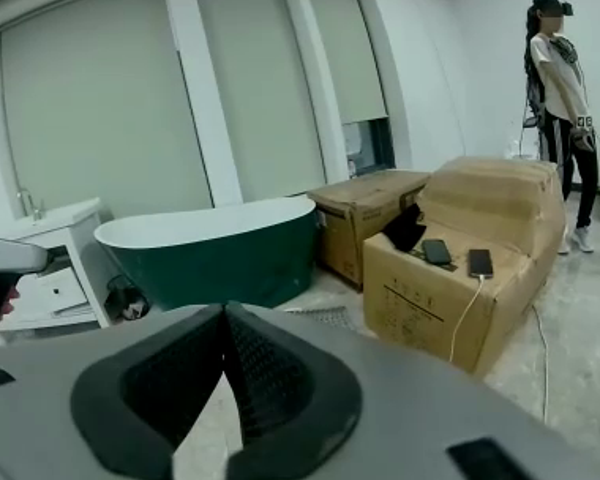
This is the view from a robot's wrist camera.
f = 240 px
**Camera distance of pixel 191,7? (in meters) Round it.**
I'd estimate 1.05 meters.

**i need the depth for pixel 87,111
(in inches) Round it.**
Estimated at 42 inches.

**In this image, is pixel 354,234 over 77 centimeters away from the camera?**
yes

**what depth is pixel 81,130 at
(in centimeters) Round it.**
Roughly 108 centimeters from the viewpoint.

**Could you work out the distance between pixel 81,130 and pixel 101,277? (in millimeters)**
approx 1071 millimeters

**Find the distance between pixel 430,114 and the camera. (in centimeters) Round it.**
Around 213 centimeters.

